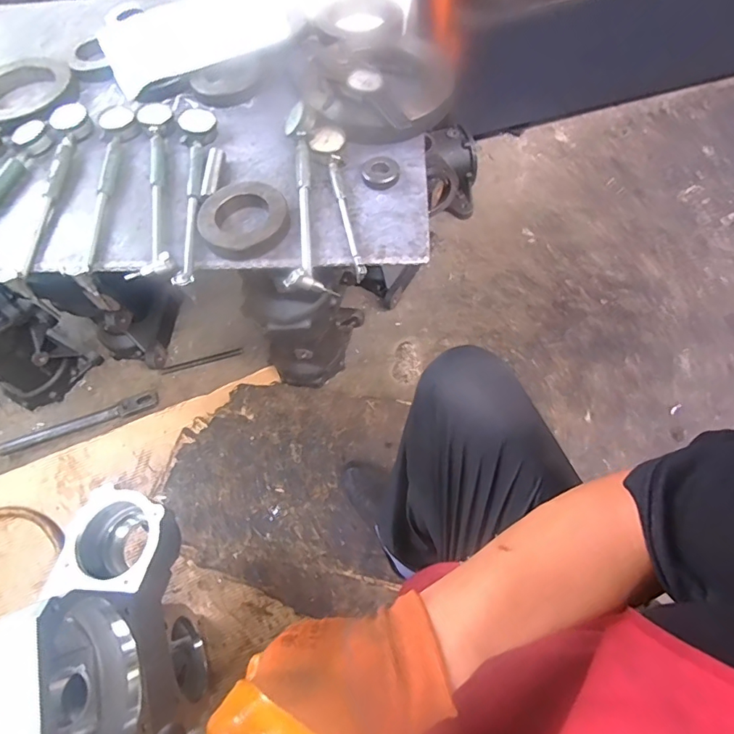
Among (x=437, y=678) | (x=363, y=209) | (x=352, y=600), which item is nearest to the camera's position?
(x=437, y=678)

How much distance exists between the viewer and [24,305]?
859 millimetres

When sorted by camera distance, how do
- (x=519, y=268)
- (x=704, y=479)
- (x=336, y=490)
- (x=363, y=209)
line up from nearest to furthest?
(x=704, y=479)
(x=363, y=209)
(x=336, y=490)
(x=519, y=268)

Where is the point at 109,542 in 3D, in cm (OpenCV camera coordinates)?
(-38.5, 26.2, 69.0)

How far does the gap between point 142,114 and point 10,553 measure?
0.844 m

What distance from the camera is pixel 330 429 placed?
3.201 ft

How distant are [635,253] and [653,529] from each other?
106.7 cm

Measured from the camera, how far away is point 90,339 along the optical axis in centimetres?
100.7

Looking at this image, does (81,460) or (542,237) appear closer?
(81,460)

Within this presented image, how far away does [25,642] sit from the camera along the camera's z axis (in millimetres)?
432

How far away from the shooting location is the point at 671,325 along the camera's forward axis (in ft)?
3.455

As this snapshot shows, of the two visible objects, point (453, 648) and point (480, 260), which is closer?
point (453, 648)

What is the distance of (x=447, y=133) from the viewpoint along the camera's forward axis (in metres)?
1.170

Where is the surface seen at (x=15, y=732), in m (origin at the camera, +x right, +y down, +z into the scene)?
(-0.308, 0.320, 0.406)

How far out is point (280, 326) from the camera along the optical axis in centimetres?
80.2

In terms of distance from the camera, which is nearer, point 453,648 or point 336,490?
point 453,648

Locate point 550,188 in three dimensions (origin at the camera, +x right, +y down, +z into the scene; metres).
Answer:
(0.506, -0.492, 1.274)

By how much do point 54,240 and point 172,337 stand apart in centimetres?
48.7

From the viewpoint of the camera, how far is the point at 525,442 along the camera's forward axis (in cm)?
48.2

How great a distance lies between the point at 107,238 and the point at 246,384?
0.467m

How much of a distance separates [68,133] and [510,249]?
965 millimetres

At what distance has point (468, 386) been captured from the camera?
19.53 inches

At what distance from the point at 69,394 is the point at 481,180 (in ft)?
3.871
